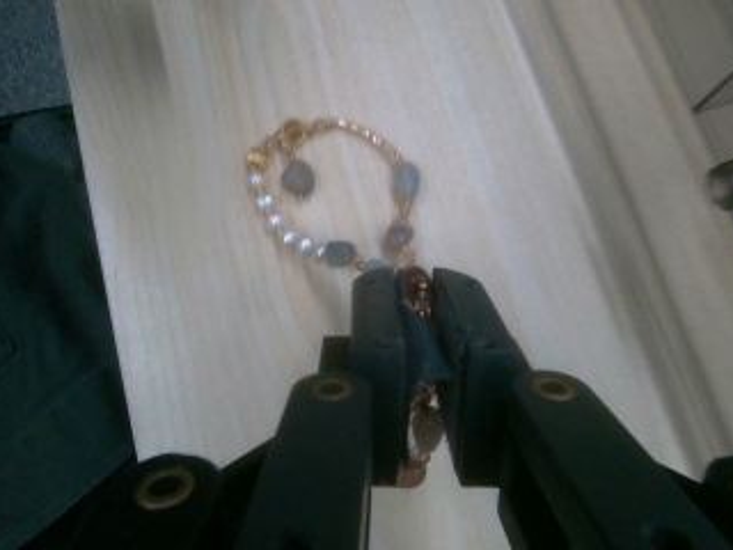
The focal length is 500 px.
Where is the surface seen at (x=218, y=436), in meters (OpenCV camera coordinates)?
(-0.039, 0.043, 0.133)

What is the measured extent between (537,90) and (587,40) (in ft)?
0.084

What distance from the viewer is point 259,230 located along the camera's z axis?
144mm

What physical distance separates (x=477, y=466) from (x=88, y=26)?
171mm

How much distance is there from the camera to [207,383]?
0.135 metres

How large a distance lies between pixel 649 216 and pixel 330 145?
9.7 cm

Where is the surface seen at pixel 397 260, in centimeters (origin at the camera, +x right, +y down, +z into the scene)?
(0.9, -0.4, 14.3)

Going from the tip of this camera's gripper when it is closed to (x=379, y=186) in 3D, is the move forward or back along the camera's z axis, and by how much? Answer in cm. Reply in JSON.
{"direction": "forward", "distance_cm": 3.5}

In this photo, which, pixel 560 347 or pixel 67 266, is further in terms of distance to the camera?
pixel 67 266

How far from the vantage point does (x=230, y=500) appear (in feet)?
0.194

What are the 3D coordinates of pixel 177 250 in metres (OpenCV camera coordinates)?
(-0.054, -0.007, 0.143)

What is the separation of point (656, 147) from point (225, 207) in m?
0.132

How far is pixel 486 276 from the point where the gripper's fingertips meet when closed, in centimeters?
4.0

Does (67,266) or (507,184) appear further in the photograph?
(67,266)

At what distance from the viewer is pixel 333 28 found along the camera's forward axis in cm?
15.8

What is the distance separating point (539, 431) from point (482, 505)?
8.0 cm

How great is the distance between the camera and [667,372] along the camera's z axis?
138mm

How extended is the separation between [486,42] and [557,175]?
0.161 feet

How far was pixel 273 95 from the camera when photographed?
0.153m

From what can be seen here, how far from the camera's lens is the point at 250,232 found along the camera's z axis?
0.144 meters

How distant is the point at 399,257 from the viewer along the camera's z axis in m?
0.143

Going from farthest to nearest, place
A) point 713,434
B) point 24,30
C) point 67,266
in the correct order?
1. point 24,30
2. point 67,266
3. point 713,434

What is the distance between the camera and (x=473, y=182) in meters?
0.149

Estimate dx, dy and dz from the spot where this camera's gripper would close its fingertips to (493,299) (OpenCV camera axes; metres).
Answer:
(0.027, 0.000, 0.029)

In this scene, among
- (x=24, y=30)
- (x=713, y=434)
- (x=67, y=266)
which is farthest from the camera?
(x=24, y=30)

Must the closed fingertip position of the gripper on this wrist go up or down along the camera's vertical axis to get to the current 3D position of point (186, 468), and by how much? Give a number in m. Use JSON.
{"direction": "down", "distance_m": 0.016}
